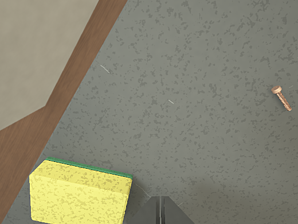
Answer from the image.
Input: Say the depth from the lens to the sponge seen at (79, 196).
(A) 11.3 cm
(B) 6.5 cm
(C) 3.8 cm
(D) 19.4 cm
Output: (D)
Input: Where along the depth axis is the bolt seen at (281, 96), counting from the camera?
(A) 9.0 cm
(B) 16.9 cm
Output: (B)
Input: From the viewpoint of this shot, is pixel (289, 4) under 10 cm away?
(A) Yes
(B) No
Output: (B)
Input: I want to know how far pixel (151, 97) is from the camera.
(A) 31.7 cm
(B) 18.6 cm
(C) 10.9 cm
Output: (B)
